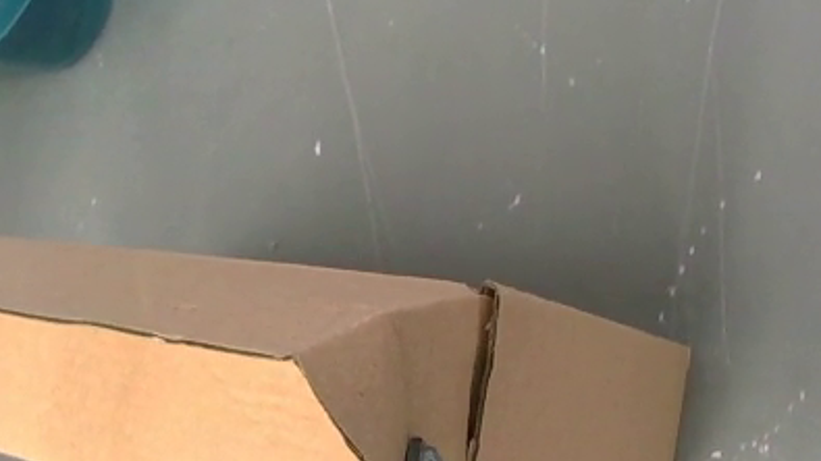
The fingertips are 20 centimeters off the table.
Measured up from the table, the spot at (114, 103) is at 0 centimeters.
